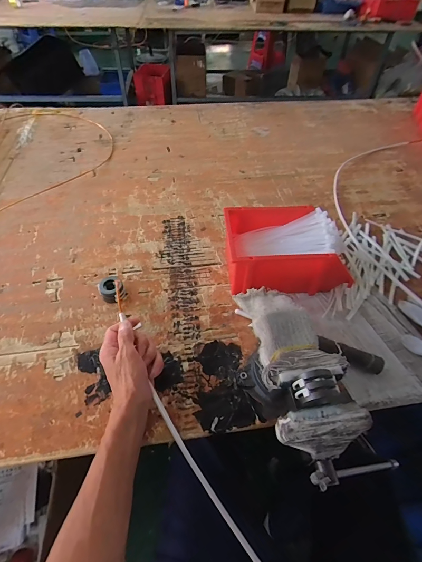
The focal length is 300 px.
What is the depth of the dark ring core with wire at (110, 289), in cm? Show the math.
Edge pixels: (103, 278), (115, 302)
Physical size: about 5.2 cm
Apparent size = sqrt((115 - 103)^2 + (302 - 278)^2) = 27 px
Distance = focal length * physical size / apparent size = 300 * 5.2 / 27 = 57.8 cm
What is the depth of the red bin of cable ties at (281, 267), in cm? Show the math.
Edge pixels: (227, 269), (348, 269)
Physical size: about 24.4 cm
Apparent size = 348 - 227 = 121 px
Distance = focal length * physical size / apparent size = 300 * 24.4 / 121 = 60.5 cm
